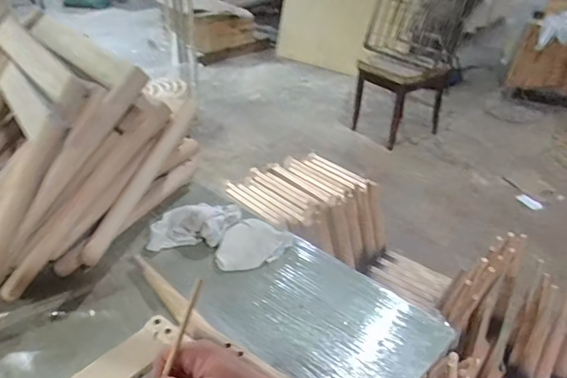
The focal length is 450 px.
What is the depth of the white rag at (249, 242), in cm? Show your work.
Edges: (215, 264), (289, 232)
True size ≈ 16.4 cm
Size in pixels = √((289 − 215)² + (264 − 232)²) = 81 px
Distance = focal length × true size ÷ size in pixels = 450 × 16.4 ÷ 81 = 91.1 cm
